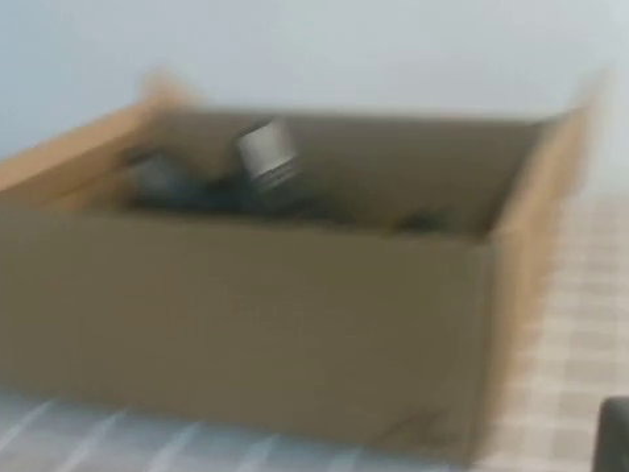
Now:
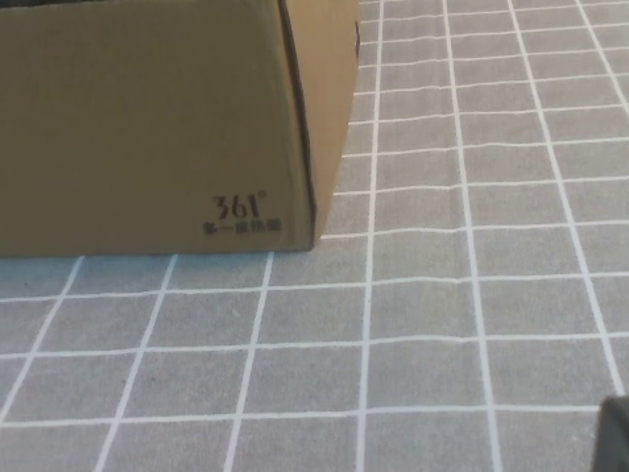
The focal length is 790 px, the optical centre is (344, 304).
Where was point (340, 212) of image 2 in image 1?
[497, 440]
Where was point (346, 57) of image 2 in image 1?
[522, 294]
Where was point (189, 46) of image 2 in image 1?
[399, 281]
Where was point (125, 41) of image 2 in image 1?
[346, 269]
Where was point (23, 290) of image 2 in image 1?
[199, 465]
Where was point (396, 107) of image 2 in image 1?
[563, 345]
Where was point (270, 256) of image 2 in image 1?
out of view
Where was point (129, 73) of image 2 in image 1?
[342, 294]
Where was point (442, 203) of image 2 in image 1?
hidden
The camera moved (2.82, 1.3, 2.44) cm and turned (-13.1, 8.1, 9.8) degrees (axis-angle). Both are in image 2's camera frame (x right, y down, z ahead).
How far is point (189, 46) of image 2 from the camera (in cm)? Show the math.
In image 1: (399, 281)
Lens distortion: small
Without the rotation = (399, 281) rotated by (13.1, -8.1, -9.8) degrees = (266, 97)
Parallax in x = 266 - 189 = 77 px
Pixels from centre = 266 - 344 = -78 px
Depth = (focal length * move right - pixels from centre * move ahead) / parallax = (790 * 2.82 - (-78) * 2.44) / 77 = (2227.8 - (-190.32)) / 77 = 2418.12 / 77 = 31.4 cm
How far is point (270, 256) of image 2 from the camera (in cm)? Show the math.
In image 1: out of view, so can't triangulate
Depth by eye: about 38.6 cm
